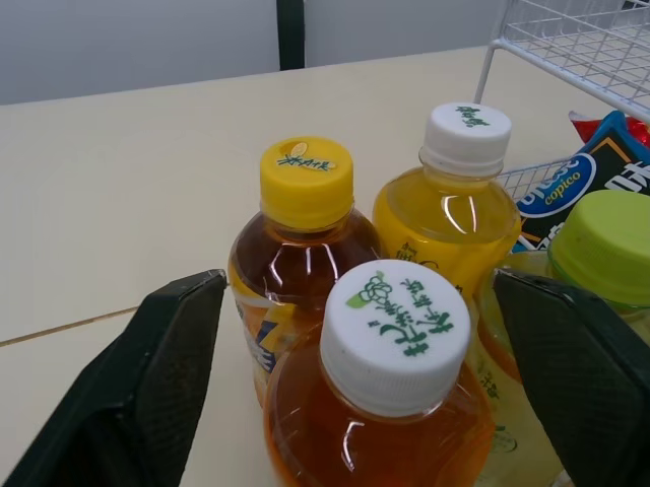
What depth would a depth sensor at the camera report for the spot at pixel x=410, y=250, in inches?
Answer:
6.1
How far does the spot at pixel x=410, y=250 sit from the spot at pixel x=566, y=189, in inches?
Answer:
5.6
Which is closer: the spot at pixel x=115, y=318, the white-capped amber bottle seen at x=396, y=346?
Answer:
white-capped amber bottle seen at x=396, y=346
Estimate how far from the lens the spot at pixel x=242, y=238 is. (Unit: inches)
Answer:
5.9
Tell me the distance from the viewpoint to the spot at pixel x=470, y=187. (Unit: inches)
Answer:
5.7
How much distance separates the camera from the spot at pixel x=341, y=386, in inches?
Answer:
3.0
Tell me the distance from the camera to the spot at pixel x=424, y=242. (Unit: inches)
Answer:
6.0
